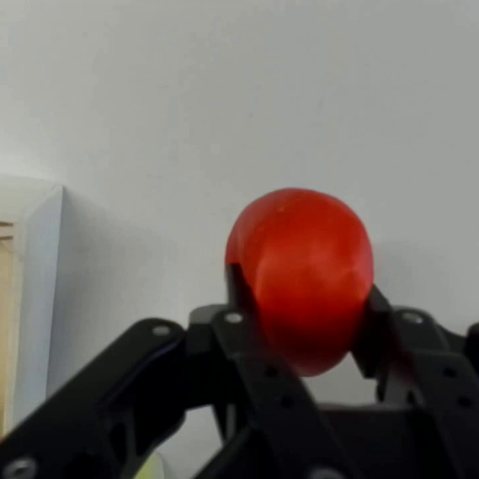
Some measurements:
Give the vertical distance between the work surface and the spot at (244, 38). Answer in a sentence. It's 0.0 cm up.
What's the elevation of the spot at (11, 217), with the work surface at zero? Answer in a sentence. Its height is 6.2 cm.
